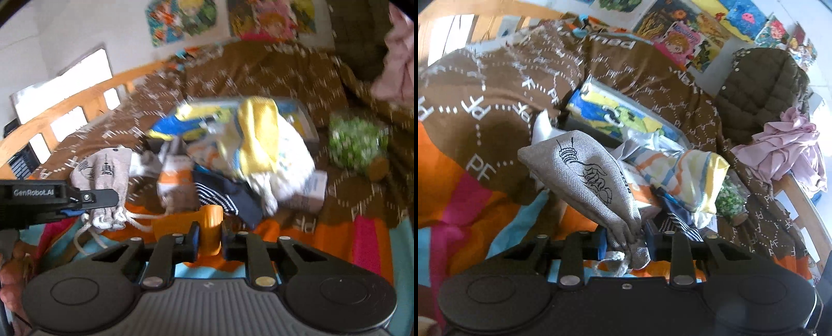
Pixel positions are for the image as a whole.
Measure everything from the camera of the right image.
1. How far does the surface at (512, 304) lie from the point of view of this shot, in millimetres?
42
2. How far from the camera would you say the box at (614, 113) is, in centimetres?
49.2
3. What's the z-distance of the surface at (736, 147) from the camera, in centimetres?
73.3
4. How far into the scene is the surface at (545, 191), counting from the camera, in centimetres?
18.8
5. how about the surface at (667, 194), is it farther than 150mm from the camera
yes
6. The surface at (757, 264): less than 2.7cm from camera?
no
